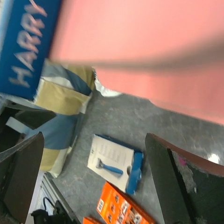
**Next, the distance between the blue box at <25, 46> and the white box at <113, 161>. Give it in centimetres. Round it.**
46 cm

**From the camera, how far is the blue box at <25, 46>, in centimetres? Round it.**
12 cm

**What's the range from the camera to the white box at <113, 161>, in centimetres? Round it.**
53 cm

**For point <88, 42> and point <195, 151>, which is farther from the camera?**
point <195, 151>

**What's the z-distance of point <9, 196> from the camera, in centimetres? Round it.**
9 cm

